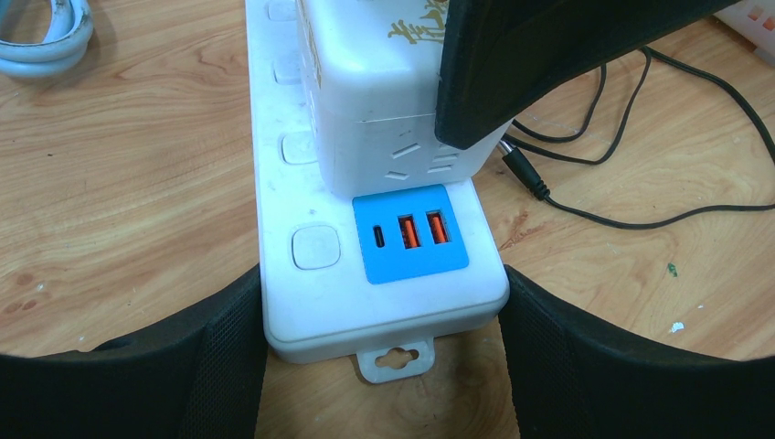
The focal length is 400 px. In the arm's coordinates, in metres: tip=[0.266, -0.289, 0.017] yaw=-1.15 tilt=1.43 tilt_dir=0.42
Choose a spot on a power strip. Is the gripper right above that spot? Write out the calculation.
Power strip: pixel (384, 306)
Where the gripper would land: (392, 272)
Gap right in the image ≈ -0.003 m
Gap up in the image ≈ -0.022 m
Image right, in the arm's axes = (cos(yaw), sin(yaw)) = (cos(-1.15), sin(-1.15)) = (0.408, -0.913)
Image up, in the arm's axes = (-sin(yaw), cos(yaw)) = (0.913, 0.408)
Move = gap right × image right + gap up × image up = -0.003 × (0.408, -0.913) + (-0.022) × (0.913, 0.408) = (-0.021, -0.006) m
New position = tip + move = (0.266, -0.289) + (-0.021, -0.006) = (0.245, -0.295) m
Distance to move = √((-0.021)² + (-0.006)²) = 0.022 m
Lined up (within 0.02 m)? 0.022 ≥ 0.02, so no
